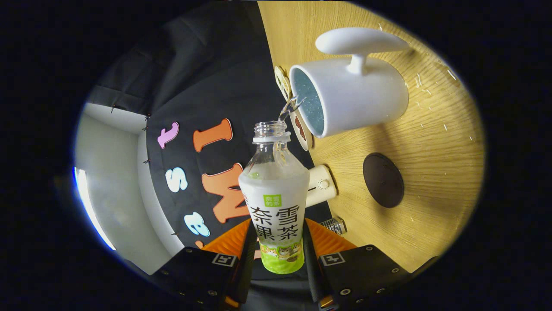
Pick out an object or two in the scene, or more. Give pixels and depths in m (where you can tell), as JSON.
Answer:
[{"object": "juice bottle", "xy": [275, 202], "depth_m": 0.098}, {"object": "wooden table", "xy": [436, 142]}, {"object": "white cup", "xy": [352, 101], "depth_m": 0.089}]

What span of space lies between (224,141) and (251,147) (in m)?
0.18

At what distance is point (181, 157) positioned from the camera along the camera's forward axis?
82.8 cm

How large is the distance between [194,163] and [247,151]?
0.39 m

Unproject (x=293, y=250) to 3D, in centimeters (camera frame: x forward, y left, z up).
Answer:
(12.1, -1.6, -10.9)

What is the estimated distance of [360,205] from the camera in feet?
1.03

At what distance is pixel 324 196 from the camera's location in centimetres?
42.7

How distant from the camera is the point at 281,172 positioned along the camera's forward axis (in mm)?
100

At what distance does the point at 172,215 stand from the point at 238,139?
940 millimetres

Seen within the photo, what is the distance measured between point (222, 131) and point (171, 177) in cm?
59.7

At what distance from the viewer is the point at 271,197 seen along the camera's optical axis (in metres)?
0.10

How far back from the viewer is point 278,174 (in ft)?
0.32

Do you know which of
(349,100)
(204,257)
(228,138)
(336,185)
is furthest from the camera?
(228,138)

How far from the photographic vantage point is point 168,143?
86.2 centimetres

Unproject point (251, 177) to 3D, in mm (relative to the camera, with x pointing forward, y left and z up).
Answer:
(100, 20, -14)

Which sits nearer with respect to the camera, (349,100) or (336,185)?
(349,100)

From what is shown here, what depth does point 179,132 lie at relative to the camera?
84.6cm

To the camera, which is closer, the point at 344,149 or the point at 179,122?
the point at 344,149
